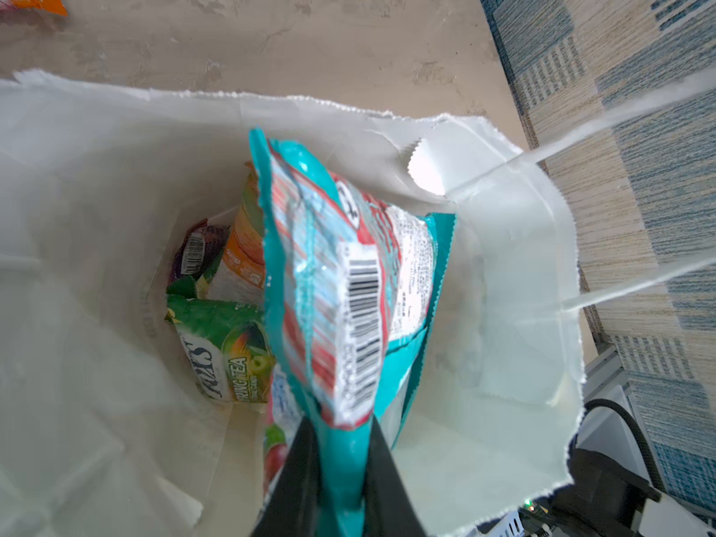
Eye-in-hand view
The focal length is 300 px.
Estimate depth: point (528,97).
(1) 30 centimetres (2) 60 centimetres (3) 120 centimetres (4) 15 centimetres
Answer: (2)
Estimate depth: point (110,70).
(1) 42 centimetres (2) 30 centimetres
Answer: (2)
Estimate depth: point (498,29).
(1) 121 centimetres (2) 61 centimetres
Answer: (2)
